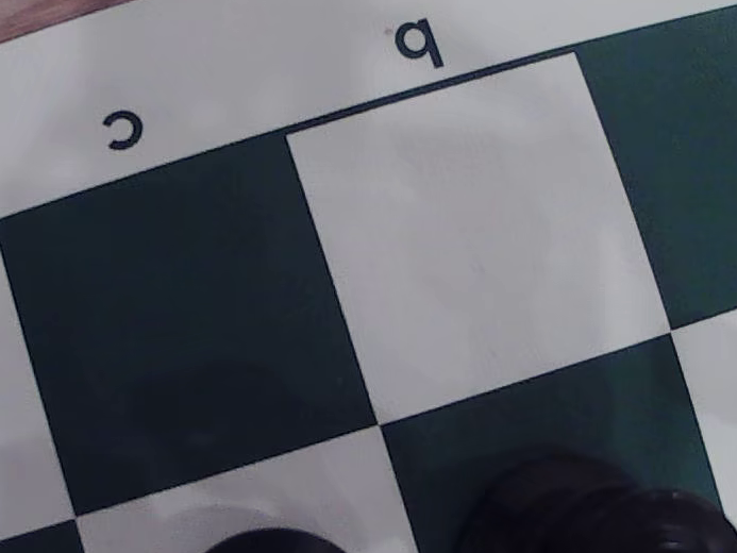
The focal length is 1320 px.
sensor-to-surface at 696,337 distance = 0.15 metres
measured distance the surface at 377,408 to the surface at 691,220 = 0.05 metres
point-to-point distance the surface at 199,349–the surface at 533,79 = 0.05 metres
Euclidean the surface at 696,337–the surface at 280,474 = 0.05 metres
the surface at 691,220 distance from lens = 0.16 metres
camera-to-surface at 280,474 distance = 0.15 metres
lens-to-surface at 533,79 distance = 0.16 metres
